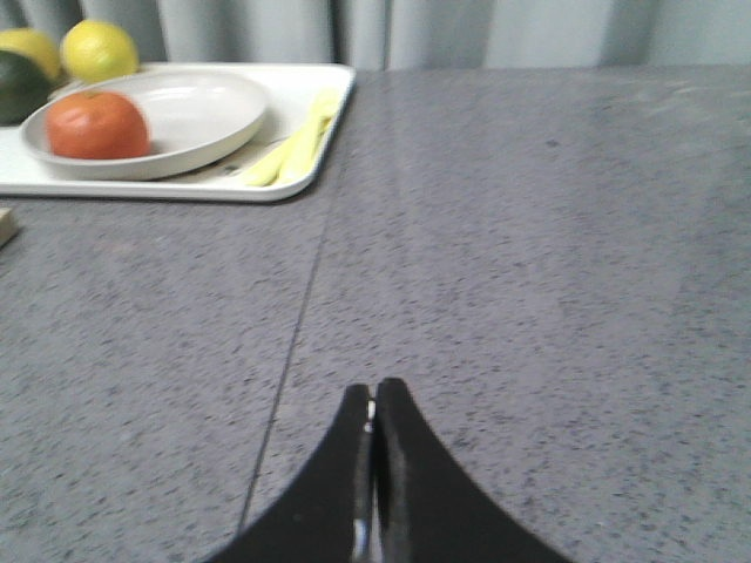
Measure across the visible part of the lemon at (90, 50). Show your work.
Real span ≈ 7.0 cm
Edges: (62, 58), (132, 40)
Span in pixels = sqrt((132 - 62)^2 + (58 - 40)^2) = 72 px
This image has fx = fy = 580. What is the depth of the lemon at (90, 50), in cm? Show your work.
Depth = focal length * real span / span in pixels = 580 * 7.0 / 72 = 56.4 cm
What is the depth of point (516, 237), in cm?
37.5
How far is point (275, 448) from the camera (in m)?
0.249
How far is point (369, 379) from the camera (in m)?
0.279
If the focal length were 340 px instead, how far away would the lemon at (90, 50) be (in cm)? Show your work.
Depth = focal length * real span / span in pixels = 340 * 7.0 / 72 = 33.1 cm
